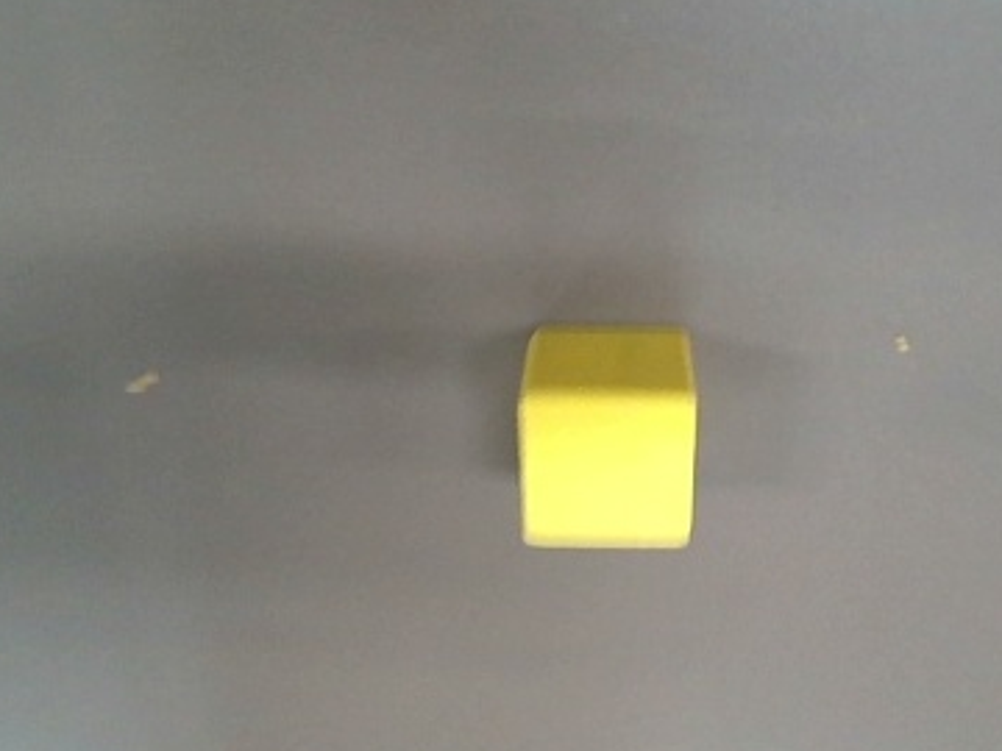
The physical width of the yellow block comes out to 5 cm.
